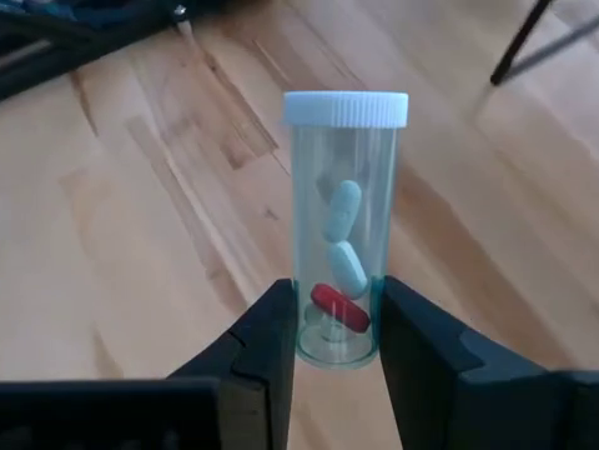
Q: How long is the white cap at its longest point?
A: Probably 27 millimeters.
Q: Looking at this photo, what's the depth of the white cap?
A: Estimated at 85 millimeters.
